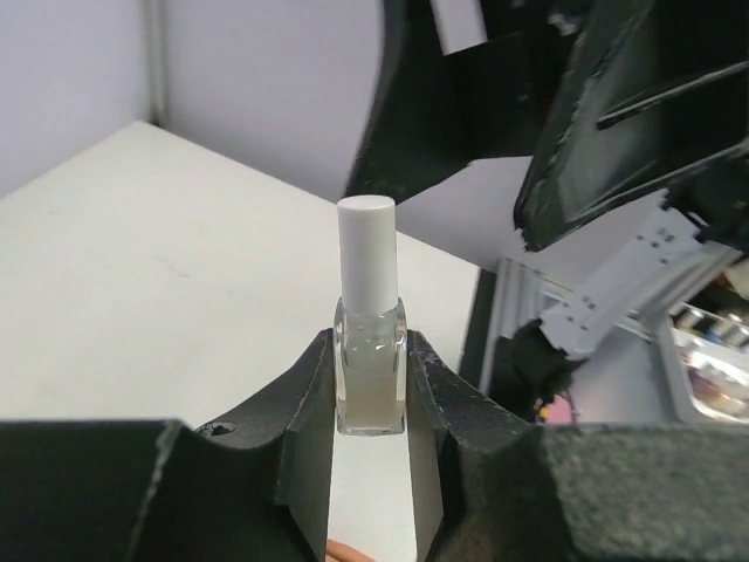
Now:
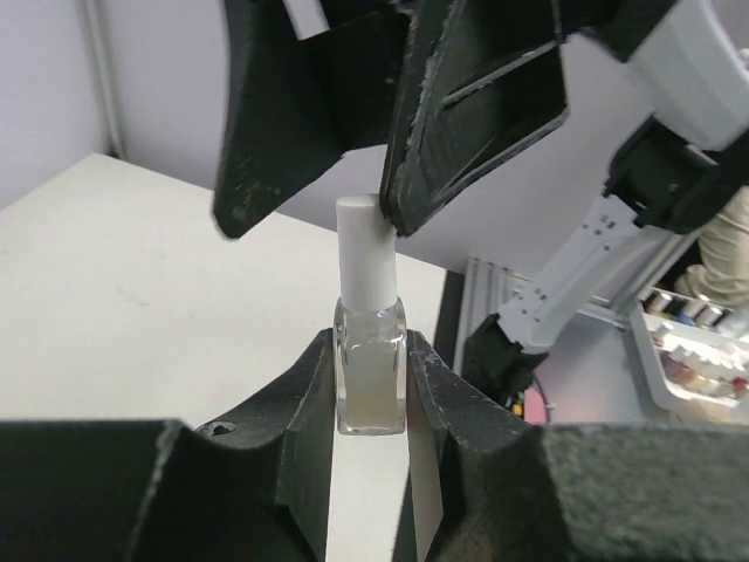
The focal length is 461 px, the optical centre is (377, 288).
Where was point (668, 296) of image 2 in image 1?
[699, 314]
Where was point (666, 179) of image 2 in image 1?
[736, 199]
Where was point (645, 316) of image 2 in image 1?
[674, 331]
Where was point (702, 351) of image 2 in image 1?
[729, 371]
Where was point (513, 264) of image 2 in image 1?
[544, 267]
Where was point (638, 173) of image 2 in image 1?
[706, 191]
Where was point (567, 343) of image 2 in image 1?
[594, 351]
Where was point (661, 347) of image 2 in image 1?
[689, 363]
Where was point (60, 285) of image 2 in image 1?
[105, 250]
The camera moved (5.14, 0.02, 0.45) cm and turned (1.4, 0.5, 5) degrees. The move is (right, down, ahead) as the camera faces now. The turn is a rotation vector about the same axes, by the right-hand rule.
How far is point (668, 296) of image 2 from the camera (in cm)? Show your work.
Match in image 1: (699, 314)
Lens distortion: small
Without the rotation = (699, 314) rotated by (-1.4, -0.5, -5) degrees = (695, 297)
Disparity in x = 695 - 668 = 27 px
Pixels from centre = 695 - 377 = 318 px
Depth = (focal length · move right - pixels from centre · move ahead) / disparity = (461 · 5.14 - 318 · 0.45) / 27 = (2369.54 - 143.1) / 27 = 2226.44 / 27 = 82.5 cm
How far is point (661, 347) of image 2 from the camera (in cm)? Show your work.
Match in image 1: (689, 363)
Lens distortion: small
Without the rotation = (689, 363) rotated by (-1.4, -0.5, -5) degrees = (690, 347)
Disparity in x = 690 - 661 = 29 px
Pixels from centre = 690 - 377 = 313 px
Depth = (focal length · move right - pixels from centre · move ahead) / disparity = (461 · 5.14 - 313 · 0.45) / 29 = (2369.54 - 140.85) / 29 = 2228.69 / 29 = 76.9 cm
